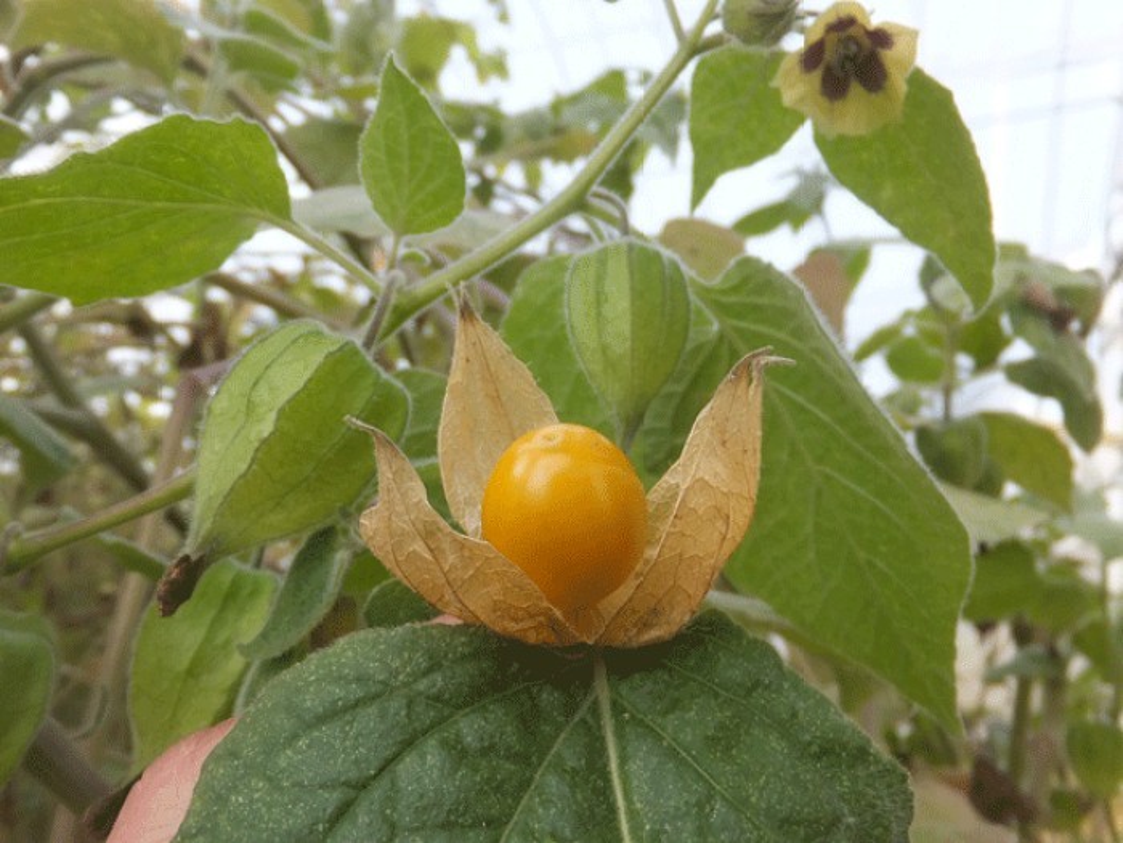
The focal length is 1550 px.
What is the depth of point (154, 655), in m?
0.208
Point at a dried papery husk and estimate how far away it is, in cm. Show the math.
Pixel: (693, 514)
Endpoints: (632, 646), (767, 354)
Size in the image = √((767 − 632)² + (646 − 354)²) = 322 px
Actual size ≈ 3.4 cm
Depth = focal length × actual size ÷ size in the image = 1550 × 3.4 ÷ 322 = 16.4 cm
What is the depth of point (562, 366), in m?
0.231
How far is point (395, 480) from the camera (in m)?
0.159
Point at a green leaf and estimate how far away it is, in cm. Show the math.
Pixel: (841, 503)
Endpoints: (738, 262), (950, 728)
Size in the image = √((950 − 738)² + (728 − 262)²) = 512 px
Actual size ≈ 7.1 cm
Depth = focal length × actual size ÷ size in the image = 1550 × 7.1 ÷ 512 = 21.5 cm
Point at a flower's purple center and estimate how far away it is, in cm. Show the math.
Pixel: (847, 58)
Endpoints: (804, 71), (892, 44)
Size in the image = √((892 − 804)² + (71 − 44)²) = 92 px
Actual size ≈ 1.3 cm
Depth = focal length × actual size ÷ size in the image = 1550 × 1.3 ÷ 92 = 21.9 cm
